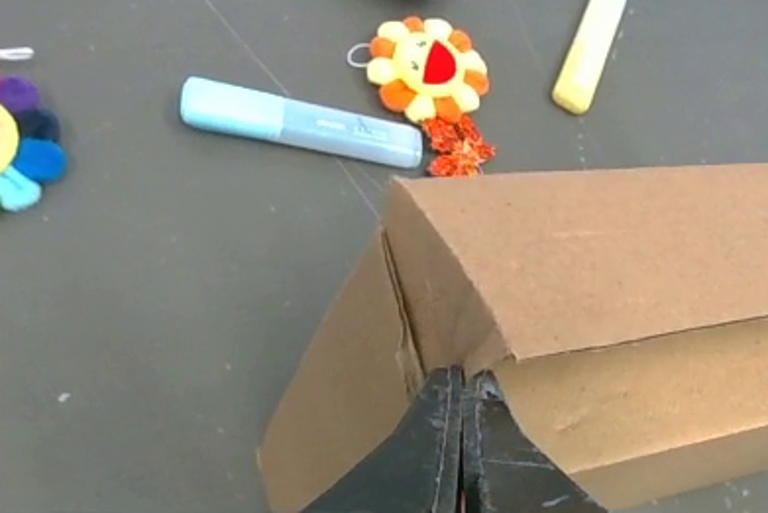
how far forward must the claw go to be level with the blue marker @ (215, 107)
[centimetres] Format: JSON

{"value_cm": 21.0}

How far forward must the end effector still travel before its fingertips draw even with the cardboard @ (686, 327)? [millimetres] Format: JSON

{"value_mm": 12}

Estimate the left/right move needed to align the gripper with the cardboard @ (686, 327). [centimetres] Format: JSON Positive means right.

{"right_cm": 4.4}

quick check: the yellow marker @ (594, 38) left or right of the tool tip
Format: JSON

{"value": "right"}

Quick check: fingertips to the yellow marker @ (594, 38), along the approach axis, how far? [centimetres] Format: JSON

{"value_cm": 35.3}

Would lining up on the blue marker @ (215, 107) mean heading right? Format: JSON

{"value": false}

